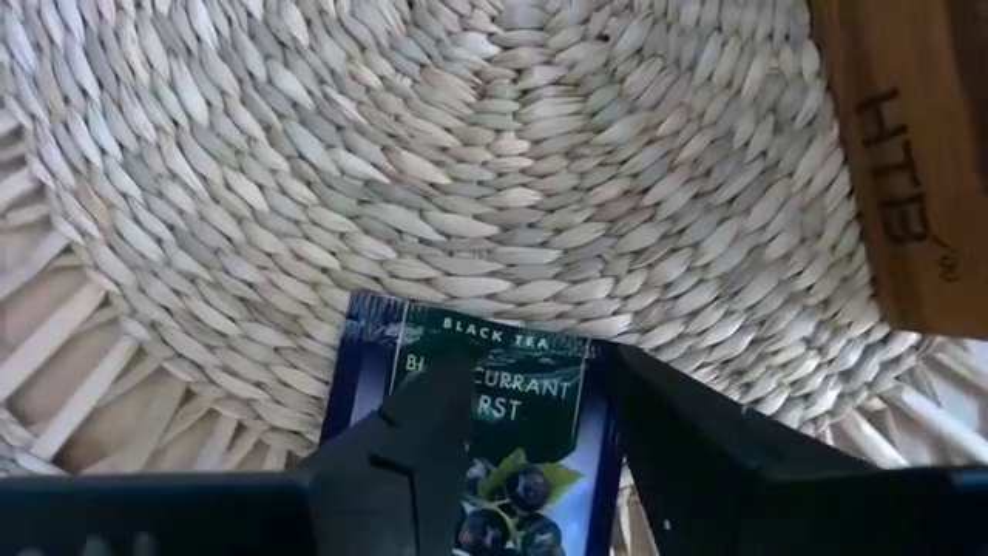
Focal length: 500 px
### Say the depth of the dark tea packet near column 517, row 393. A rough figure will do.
That's 4 inches.

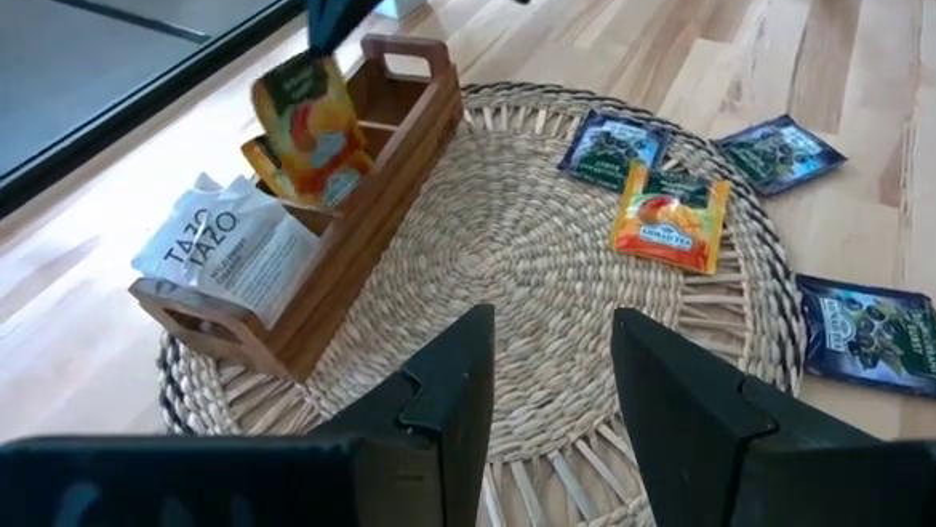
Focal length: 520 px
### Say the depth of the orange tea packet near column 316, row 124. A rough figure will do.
That's 12 inches.

